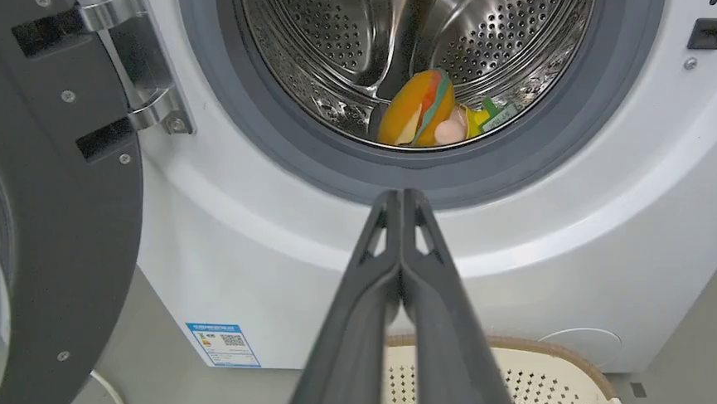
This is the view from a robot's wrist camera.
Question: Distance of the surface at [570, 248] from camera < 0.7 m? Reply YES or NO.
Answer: YES

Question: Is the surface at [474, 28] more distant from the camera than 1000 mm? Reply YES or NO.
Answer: NO

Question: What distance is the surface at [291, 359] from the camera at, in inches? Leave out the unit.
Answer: 23.0

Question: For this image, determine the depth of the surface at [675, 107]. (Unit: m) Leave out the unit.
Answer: 0.284

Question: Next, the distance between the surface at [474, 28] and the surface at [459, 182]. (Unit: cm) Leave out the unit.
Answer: 38.4

